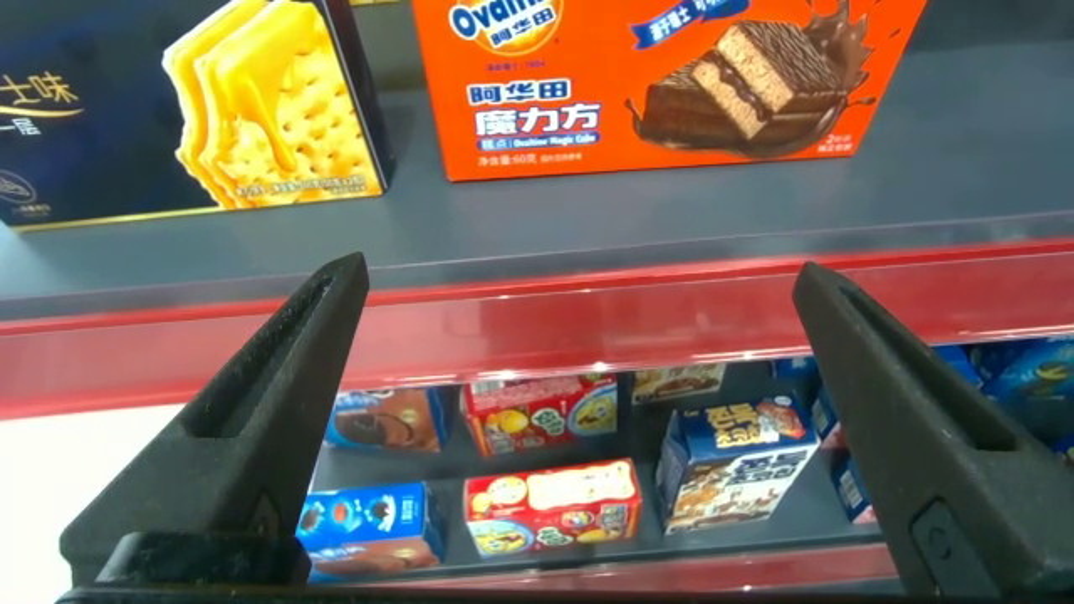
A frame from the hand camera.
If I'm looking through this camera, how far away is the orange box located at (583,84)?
7.9 inches

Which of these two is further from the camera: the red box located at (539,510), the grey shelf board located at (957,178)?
The red box

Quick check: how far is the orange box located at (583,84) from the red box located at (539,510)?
13.3 inches

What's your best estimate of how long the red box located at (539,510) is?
5.5 inches

